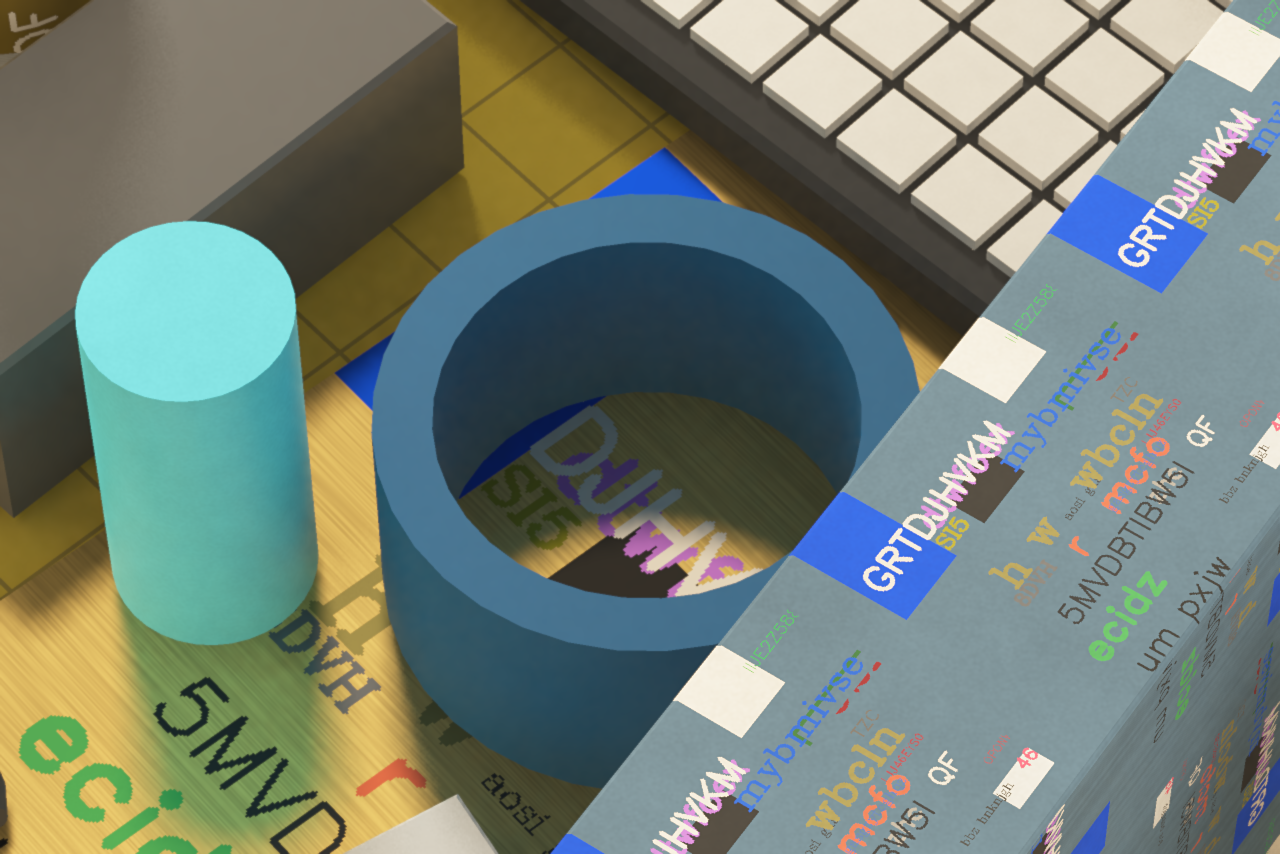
<question>How far does the cylinder @ (199, 430) sit from the spot at (283, 291)?
A) 6.1 cm
B) 2.8 cm
C) 1.3 cm
D) 13.1 cm</question>
<answer>B</answer>
<question>How far from the camera would you say the spot at (407, 559) is?
A) 54.1 cm
B) 381.3 cm
C) 198.8 cm
D) 103.7 cm</question>
<answer>D</answer>
<question>How far back from the lens is the cylinder @ (199, 430)?
A) 457.2 cm
B) 970.0 cm
C) 215.5 cm
D) 101.6 cm</question>
<answer>D</answer>
<question>depth from camera for the spot at (534, 595)
A) 183.4 cm
B) 102.2 cm</question>
<answer>B</answer>
<question>How far does the spot at (541, 788) lie from the point of view of this shot?
A) 163.0 cm
B) 105.6 cm
C) 68.5 cm</question>
<answer>B</answer>
<question>Quick one: depth of the spot at (230, 492)?
A) 103.4 cm
B) 49.5 cm</question>
<answer>A</answer>
<question>Camera distance of the spot at (283, 291)?
A) 223.1 cm
B) 102.1 cm</question>
<answer>B</answer>
